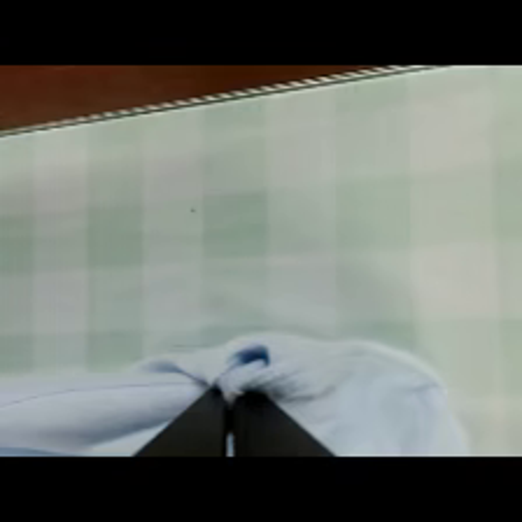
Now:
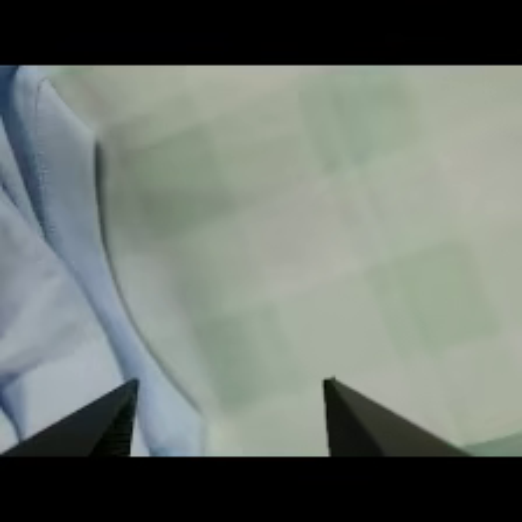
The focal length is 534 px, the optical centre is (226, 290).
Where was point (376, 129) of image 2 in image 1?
out of view
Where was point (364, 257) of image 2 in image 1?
out of view
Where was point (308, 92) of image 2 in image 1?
out of view
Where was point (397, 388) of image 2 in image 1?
out of view
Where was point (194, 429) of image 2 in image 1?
out of view
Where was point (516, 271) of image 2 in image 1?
out of view
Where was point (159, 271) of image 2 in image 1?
out of view
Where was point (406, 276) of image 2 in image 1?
out of view
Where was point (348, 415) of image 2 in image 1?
on the gripper
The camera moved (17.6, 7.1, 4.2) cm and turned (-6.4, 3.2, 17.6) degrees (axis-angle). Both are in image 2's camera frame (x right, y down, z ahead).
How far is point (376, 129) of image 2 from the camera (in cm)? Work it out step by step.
Same point in image 1: out of view, so can't triangulate
Depth ~ 22.7 cm
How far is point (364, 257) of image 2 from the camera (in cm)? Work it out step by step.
Same point in image 1: out of view, so can't triangulate
Depth ~ 23.3 cm
